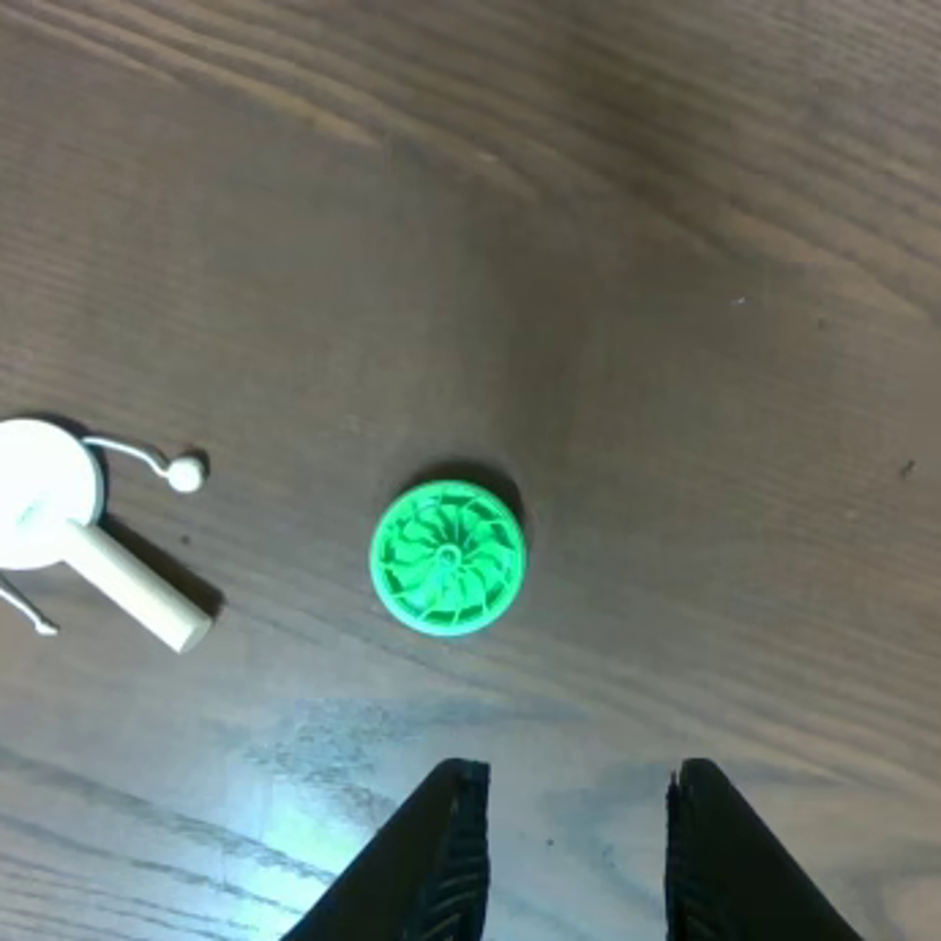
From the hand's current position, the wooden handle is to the left.
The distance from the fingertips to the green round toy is 0.206 m.
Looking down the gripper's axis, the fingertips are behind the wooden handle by 0.182 m.
